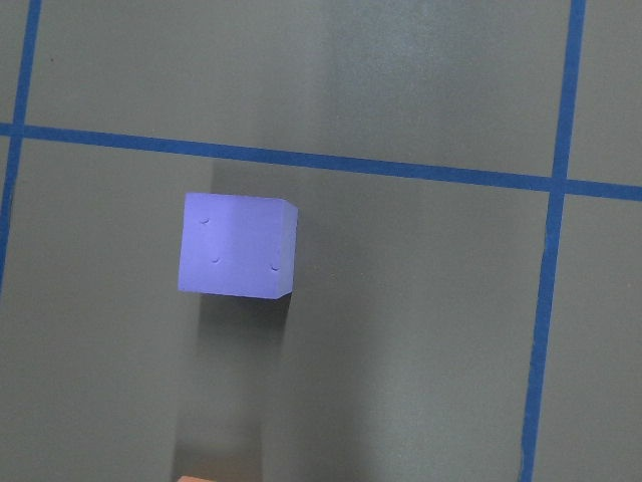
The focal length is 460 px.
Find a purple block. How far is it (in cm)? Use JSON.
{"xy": [237, 248], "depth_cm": 27.9}
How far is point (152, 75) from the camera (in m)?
0.350
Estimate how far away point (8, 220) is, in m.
0.358
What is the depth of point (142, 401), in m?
0.344
